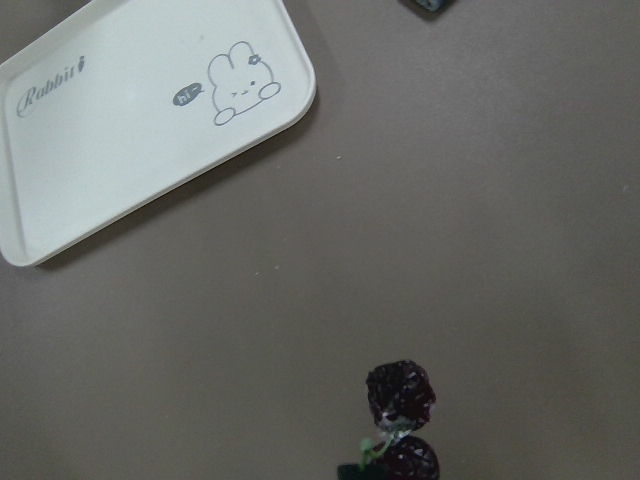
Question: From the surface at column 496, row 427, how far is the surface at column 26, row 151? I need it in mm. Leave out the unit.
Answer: 452

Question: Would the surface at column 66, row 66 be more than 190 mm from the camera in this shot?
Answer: yes

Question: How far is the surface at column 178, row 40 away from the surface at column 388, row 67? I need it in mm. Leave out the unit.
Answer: 192

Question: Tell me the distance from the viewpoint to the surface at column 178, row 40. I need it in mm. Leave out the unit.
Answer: 399

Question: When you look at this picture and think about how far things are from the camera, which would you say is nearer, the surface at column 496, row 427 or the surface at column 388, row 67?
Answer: surface at column 496, row 427

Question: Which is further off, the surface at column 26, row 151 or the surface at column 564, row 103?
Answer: surface at column 26, row 151

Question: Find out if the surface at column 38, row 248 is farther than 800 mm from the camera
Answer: no

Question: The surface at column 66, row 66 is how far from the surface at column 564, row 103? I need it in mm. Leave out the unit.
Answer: 430

